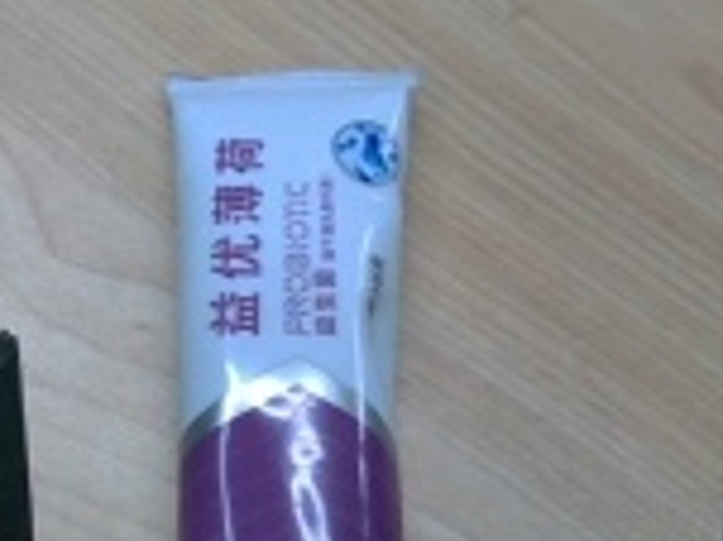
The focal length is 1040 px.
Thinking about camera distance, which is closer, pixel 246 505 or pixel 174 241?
pixel 246 505

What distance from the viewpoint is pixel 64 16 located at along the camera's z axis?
201 millimetres

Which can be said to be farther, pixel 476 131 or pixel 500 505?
pixel 476 131

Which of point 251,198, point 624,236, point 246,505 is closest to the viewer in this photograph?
point 246,505

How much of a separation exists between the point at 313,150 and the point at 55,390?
0.060 metres

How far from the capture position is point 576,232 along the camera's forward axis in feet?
0.644

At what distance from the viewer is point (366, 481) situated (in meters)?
0.154

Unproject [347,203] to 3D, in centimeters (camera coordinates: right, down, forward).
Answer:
(-0.3, -1.1, 17.5)

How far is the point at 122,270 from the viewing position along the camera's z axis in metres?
0.182

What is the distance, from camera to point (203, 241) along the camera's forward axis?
170 mm

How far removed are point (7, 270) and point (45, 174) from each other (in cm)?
2.0

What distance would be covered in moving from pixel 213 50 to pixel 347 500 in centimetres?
9.5

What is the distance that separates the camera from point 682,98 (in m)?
0.211

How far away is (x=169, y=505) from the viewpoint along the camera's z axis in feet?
0.547

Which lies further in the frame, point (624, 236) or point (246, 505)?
point (624, 236)

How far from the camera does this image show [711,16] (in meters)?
0.220

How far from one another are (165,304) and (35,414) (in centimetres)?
2.9

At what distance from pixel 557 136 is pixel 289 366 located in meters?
0.077

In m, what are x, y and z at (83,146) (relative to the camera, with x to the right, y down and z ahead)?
(-0.051, -0.023, 0.190)

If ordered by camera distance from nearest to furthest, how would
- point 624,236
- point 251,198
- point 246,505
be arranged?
point 246,505, point 251,198, point 624,236

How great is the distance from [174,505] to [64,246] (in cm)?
5.0

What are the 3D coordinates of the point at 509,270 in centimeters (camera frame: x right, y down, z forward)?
(2.6, 0.0, 19.2)

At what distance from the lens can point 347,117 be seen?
18.4 cm
